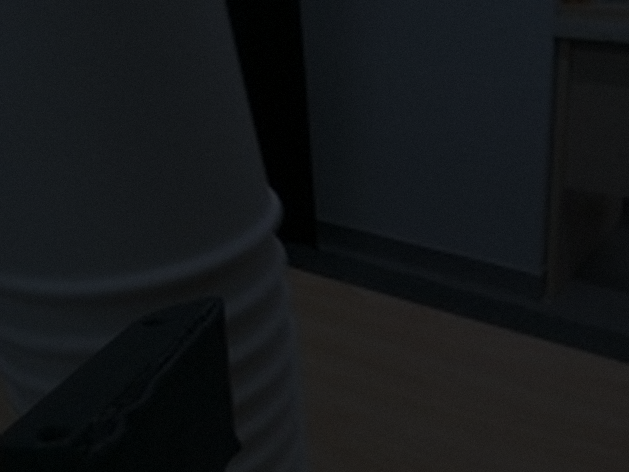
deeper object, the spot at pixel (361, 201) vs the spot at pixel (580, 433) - the spot at pixel (361, 201)
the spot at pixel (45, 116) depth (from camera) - 18.0 centimetres
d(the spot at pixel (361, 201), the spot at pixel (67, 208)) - 186.9 centimetres
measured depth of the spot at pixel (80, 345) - 19.5 centimetres
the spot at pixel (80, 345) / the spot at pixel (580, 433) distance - 37.4 centimetres
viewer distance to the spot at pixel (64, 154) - 18.2 centimetres
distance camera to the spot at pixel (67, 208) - 18.5 centimetres
